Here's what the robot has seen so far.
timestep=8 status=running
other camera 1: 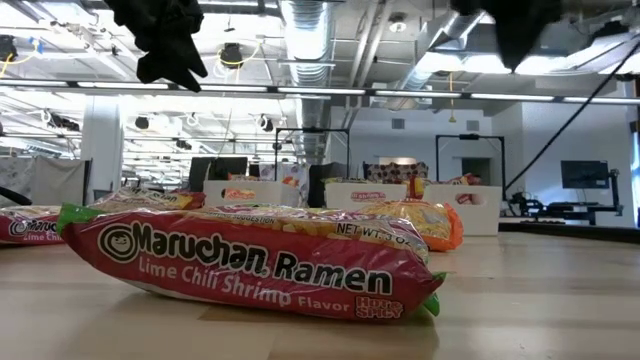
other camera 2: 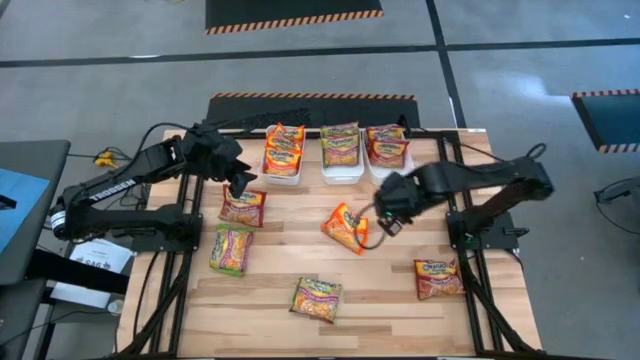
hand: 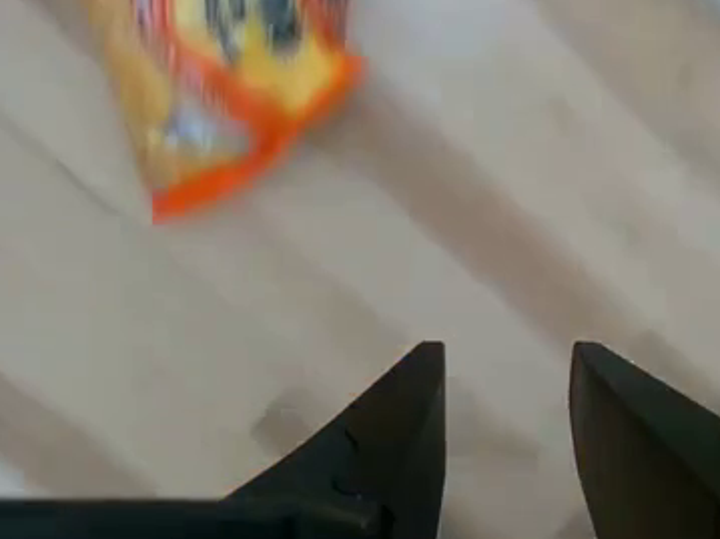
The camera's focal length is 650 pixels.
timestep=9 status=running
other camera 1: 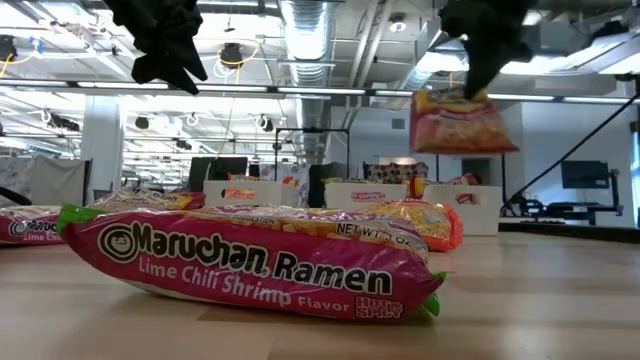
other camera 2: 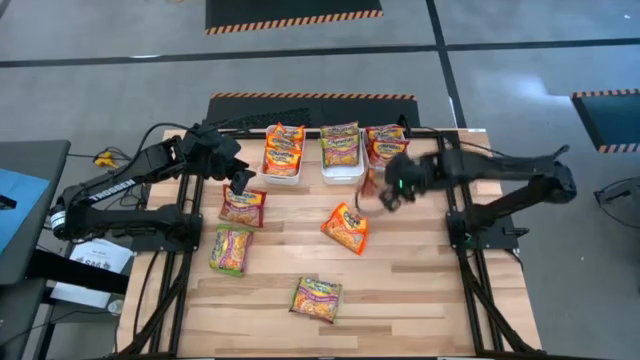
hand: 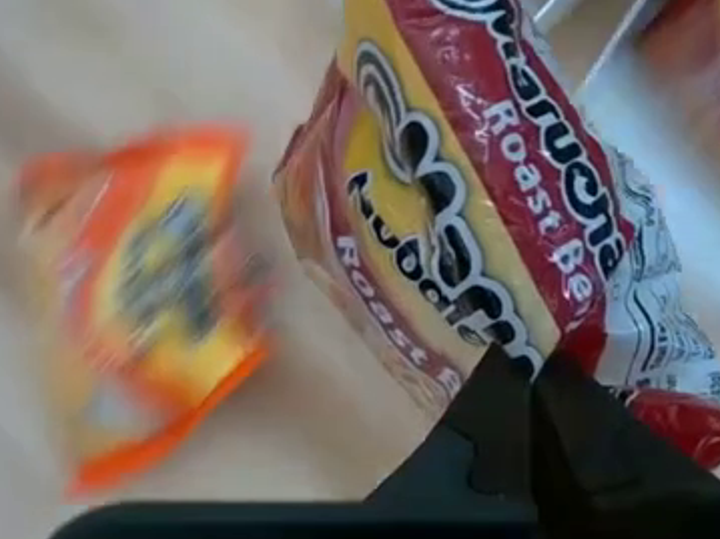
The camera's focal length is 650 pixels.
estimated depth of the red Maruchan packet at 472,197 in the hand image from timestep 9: 10cm.
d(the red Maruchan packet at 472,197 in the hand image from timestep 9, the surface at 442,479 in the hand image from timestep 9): 5cm.
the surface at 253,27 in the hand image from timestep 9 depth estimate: 33cm.
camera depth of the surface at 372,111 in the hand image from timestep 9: 11cm.
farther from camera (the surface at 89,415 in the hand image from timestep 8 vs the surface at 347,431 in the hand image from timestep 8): The surface at 89,415 in the hand image from timestep 8.
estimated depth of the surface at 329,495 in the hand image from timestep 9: 30cm.
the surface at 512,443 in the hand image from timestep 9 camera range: 7cm.
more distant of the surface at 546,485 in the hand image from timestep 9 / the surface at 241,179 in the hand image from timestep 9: The surface at 241,179 in the hand image from timestep 9.
